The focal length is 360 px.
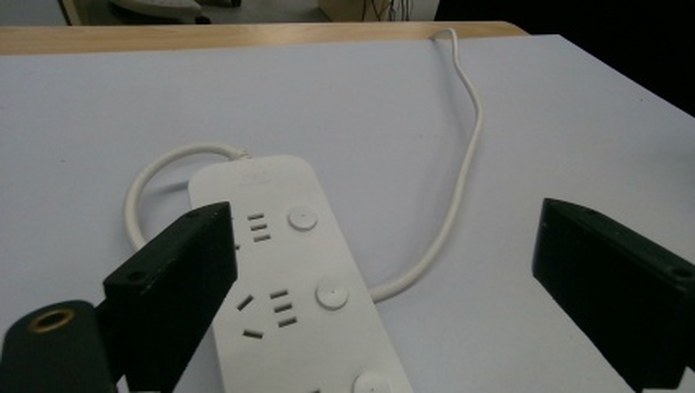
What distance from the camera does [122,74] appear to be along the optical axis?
296 millimetres

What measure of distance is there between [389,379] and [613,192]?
0.296 metres

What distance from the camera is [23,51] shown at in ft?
1.035

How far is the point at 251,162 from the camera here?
0.643 feet

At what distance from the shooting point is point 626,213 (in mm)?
301

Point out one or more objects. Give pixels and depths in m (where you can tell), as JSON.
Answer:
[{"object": "cable", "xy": [466, 164]}, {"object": "power strip", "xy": [307, 287], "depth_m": 0.158}]

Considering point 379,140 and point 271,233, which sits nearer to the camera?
point 271,233

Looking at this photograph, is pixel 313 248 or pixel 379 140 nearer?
pixel 313 248

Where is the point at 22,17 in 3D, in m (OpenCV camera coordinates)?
(-0.947, -0.523, 1.031)

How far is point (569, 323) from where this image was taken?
0.215m

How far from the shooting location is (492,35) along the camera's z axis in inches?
22.25

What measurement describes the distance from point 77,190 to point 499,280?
26.5 centimetres

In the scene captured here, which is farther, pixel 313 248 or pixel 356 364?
pixel 313 248

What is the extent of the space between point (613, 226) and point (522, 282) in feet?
0.548

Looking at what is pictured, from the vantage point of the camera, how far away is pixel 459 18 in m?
1.377

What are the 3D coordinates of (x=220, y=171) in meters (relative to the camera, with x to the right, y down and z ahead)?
(-0.067, -0.014, 0.188)

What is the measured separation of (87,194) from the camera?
0.211m

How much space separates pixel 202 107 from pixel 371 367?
9.41 inches
